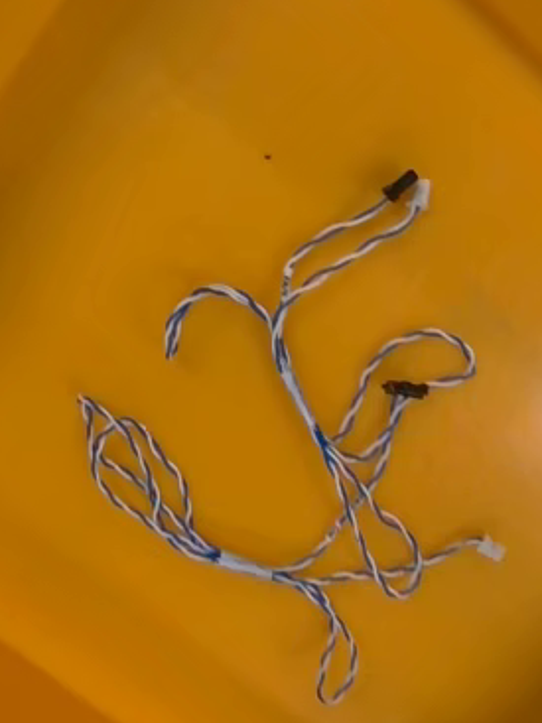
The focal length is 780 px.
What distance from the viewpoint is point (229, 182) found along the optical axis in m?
0.247

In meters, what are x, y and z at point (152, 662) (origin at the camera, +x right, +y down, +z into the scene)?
(-0.044, 0.113, 0.281)

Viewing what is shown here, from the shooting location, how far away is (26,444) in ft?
0.861

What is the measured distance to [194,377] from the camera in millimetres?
259

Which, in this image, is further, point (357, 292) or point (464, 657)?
point (464, 657)

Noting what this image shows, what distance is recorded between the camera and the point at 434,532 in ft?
0.896

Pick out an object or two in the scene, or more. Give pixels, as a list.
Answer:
- tangled blue-and-white twisted cables (330, 461)

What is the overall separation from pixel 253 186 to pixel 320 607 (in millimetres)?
148

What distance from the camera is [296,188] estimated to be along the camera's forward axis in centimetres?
24.8

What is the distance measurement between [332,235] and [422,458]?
0.081m

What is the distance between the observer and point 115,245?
0.819 feet

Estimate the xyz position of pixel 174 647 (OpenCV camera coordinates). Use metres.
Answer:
(-0.036, 0.106, 0.280)

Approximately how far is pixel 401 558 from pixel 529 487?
1.98 inches

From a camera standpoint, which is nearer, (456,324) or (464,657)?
(456,324)

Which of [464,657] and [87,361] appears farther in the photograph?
[464,657]

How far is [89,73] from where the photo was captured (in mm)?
239

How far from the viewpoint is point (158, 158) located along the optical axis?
9.64 inches

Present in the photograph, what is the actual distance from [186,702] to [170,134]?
20.3 cm
